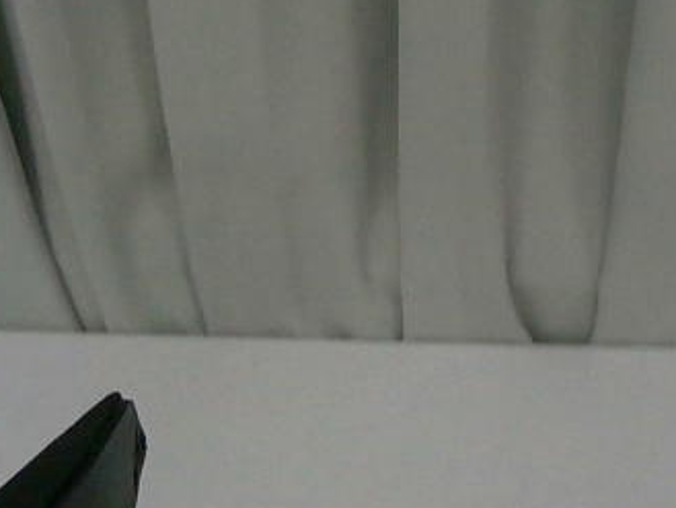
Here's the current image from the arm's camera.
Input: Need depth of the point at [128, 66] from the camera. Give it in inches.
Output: 19.7 in
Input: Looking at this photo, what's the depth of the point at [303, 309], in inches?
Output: 23.3 in
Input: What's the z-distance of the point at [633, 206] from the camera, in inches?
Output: 19.0 in
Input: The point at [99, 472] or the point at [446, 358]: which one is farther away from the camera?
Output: the point at [446, 358]
